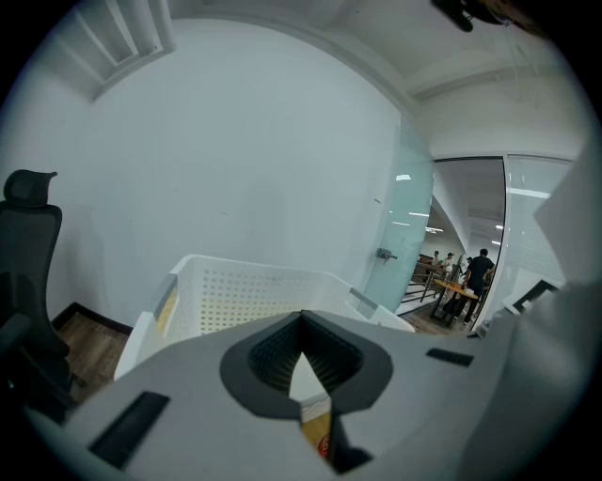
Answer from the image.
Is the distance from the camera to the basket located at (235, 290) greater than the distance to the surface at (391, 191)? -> No.
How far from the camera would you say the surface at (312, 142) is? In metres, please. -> 0.753m.
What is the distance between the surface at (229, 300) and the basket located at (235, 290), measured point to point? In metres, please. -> That's roughly 0.027m.
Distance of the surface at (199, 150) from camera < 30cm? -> No.
